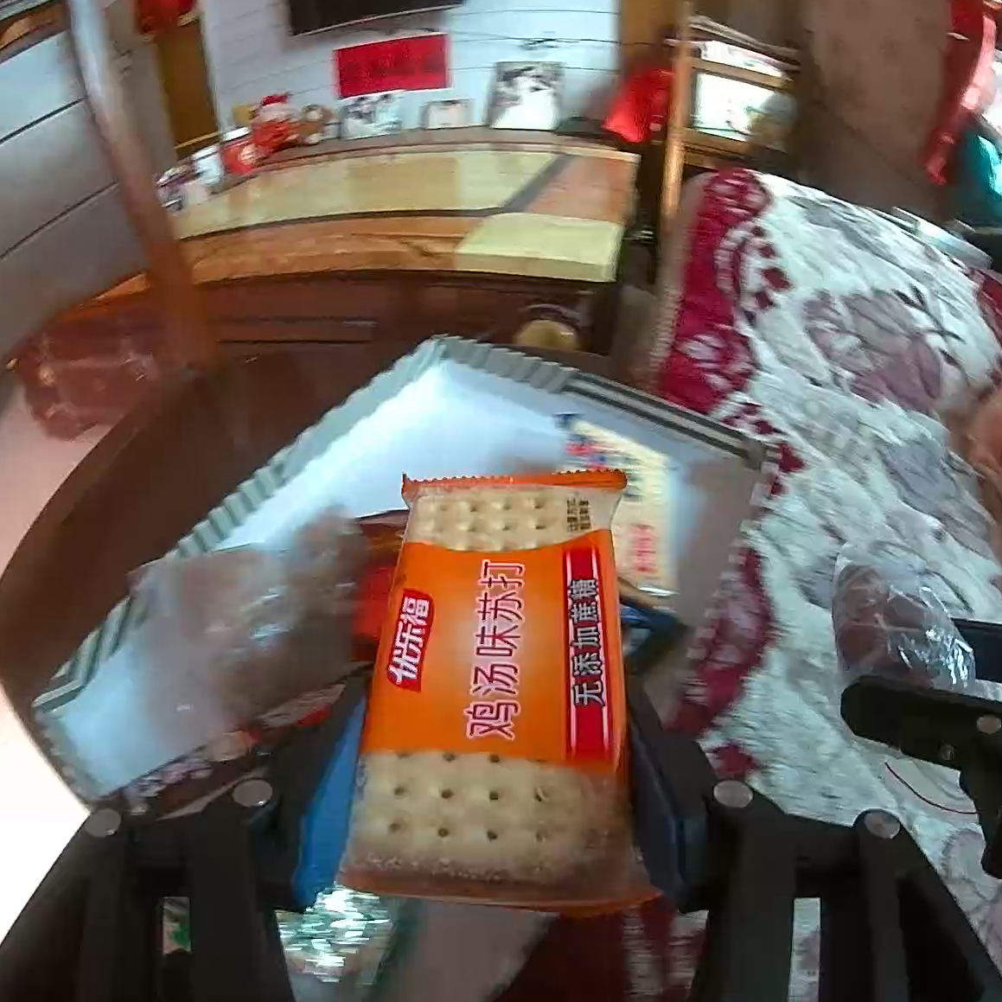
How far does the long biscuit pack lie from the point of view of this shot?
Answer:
~0.099 metres
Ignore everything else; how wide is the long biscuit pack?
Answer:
~0.052 metres
